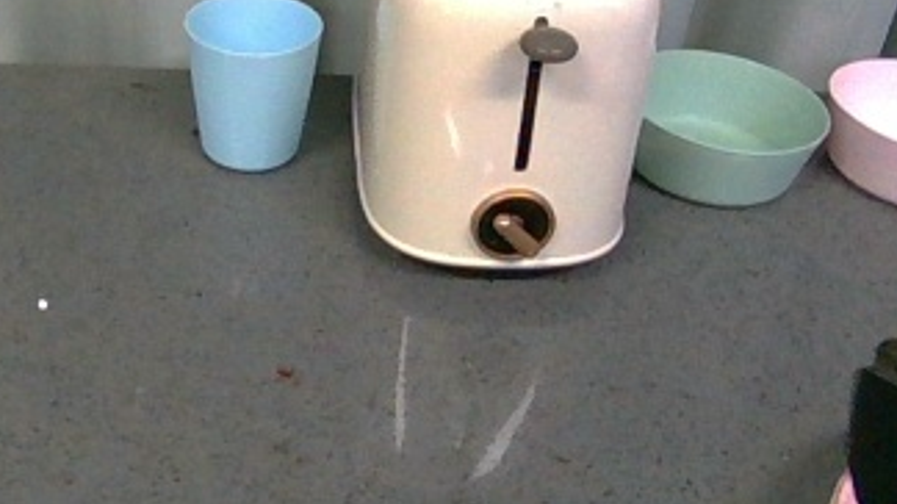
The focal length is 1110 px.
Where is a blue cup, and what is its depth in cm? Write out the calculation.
Position in the image: (269, 34)
Edges: (192, 81), (311, 81)
Apparent size = 311 - 192 = 119 px
Physical size ≈ 6.6 cm
Depth = focal length · physical size / apparent size = 1110 · 6.6 / 119 = 61.6 cm
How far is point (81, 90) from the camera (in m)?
0.72
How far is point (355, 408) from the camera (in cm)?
48.0
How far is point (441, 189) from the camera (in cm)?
52.9
